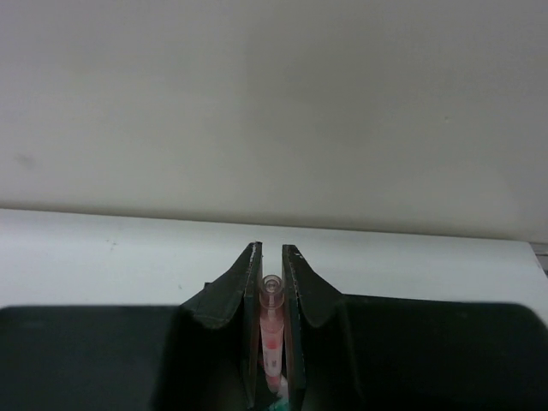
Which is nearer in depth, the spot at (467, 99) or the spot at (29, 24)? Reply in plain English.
The closer one is the spot at (29, 24).
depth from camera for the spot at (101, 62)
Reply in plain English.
Approximately 274 mm.
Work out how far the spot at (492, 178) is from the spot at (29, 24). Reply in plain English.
Best guess: 451 mm.
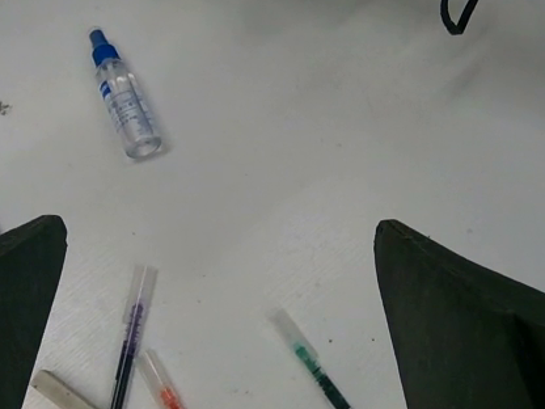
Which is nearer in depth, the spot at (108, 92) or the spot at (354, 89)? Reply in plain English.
The closer one is the spot at (108, 92).
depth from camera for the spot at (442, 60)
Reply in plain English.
Approximately 509 mm.
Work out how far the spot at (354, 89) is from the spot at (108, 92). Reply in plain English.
Best guess: 225 mm.
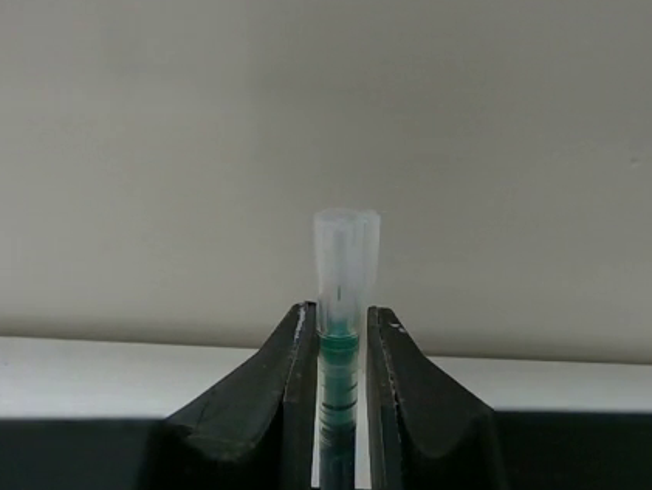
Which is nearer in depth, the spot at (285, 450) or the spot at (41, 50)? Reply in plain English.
The closer one is the spot at (285, 450).
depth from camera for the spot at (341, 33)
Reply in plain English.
Approximately 254 mm.
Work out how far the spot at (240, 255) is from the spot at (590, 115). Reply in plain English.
Best guess: 199 mm.
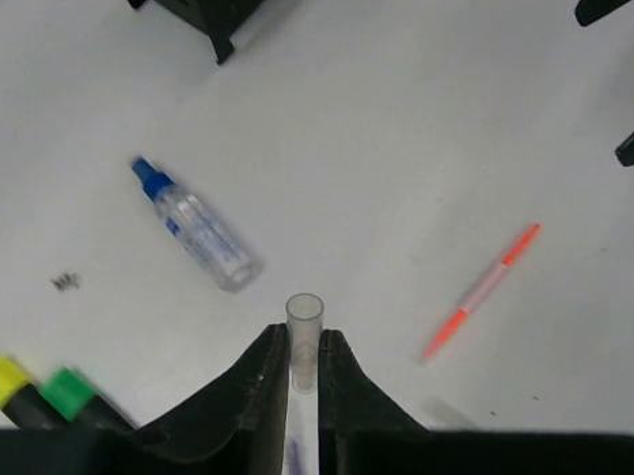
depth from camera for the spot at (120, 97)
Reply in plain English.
Approximately 468 mm.
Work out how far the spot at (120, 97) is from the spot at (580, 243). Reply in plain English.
Best guess: 399 mm.
